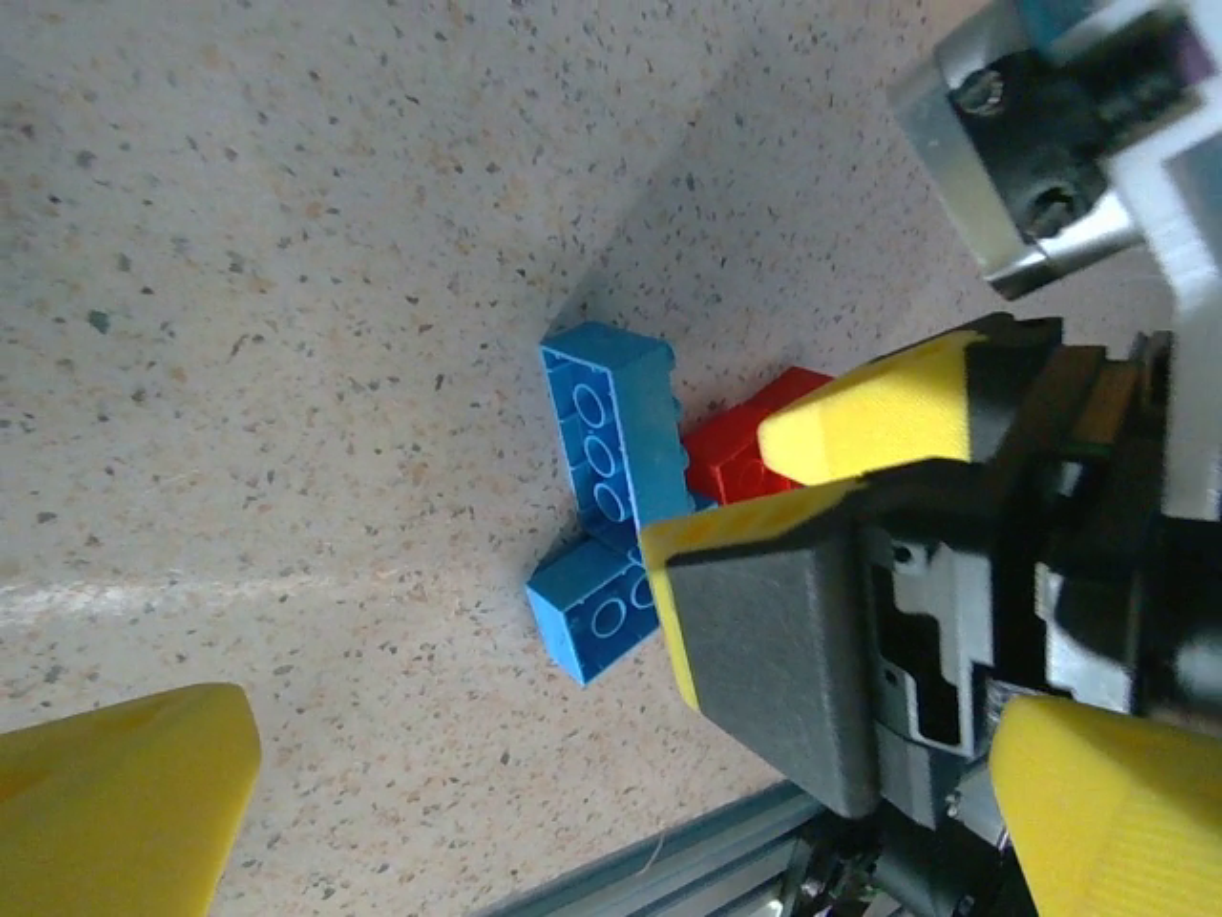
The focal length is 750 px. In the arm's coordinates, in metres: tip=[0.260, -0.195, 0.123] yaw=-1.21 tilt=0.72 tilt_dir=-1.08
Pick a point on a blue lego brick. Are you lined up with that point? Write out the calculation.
Blue lego brick: pixel (592, 602)
Spot straight below the gripper: (304, 465)
Gap right in the picture ≈ 0.067 m
Gap up in the picture ≈ -0.054 m
Picture right, in the arm's axes = (cos(yaw), sin(yaw)) = (cos(-1.21), sin(-1.21)) = (0.353, -0.936)
Picture up, in the arm's axes = (-sin(yaw), cos(yaw)) = (0.936, 0.353)
Move = gap right × picture right + gap up × picture up = 0.067 × (0.353, -0.936) + (-0.054) × (0.936, 0.353) = (-0.027, -0.082) m
Target = tip + move = (0.260, -0.195) + (-0.027, -0.082) = (0.233, -0.277) m
Length of the move = √((-0.027)² + (-0.082)²) = 0.086 m
Lined up (within 0.02 m)? 0.086 ≥ 0.02, so no
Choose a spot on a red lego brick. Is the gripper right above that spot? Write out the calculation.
Red lego brick: pixel (728, 472)
Spot straight below the gripper: (304, 465)
Gap right in the picture ≈ 0.121 m
Gap up in the picture ≈ -0.028 m
Picture right, in the arm's axes = (cos(yaw), sin(yaw)) = (cos(-1.21), sin(-1.21)) = (0.353, -0.936)
Picture up, in the arm's axes = (-sin(yaw), cos(yaw)) = (0.936, 0.353)
Move = gap right × picture right + gap up × picture up = 0.121 × (0.353, -0.936) + (-0.028) × (0.936, 0.353) = (0.017, -0.123) m
Target = tip + move = (0.260, -0.195) + (0.017, -0.123) = (0.277, -0.318) m
Length of the move = √(0.017² + (-0.123)²) = 0.124 m
Lined up (within 0.02 m)? 0.124 ≥ 0.02, so no
